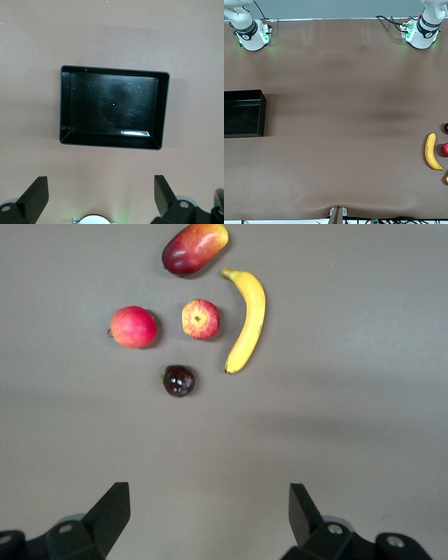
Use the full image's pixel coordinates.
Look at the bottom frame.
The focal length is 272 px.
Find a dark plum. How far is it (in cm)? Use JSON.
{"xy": [178, 380], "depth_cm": 49.2}
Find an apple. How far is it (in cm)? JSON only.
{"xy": [201, 319], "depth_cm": 45.9}
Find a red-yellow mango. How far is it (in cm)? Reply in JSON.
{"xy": [195, 247], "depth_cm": 44.7}
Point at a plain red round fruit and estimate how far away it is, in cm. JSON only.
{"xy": [134, 327], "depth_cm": 46.2}
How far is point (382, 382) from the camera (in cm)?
52.5
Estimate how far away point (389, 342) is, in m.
0.51
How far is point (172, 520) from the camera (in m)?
0.61
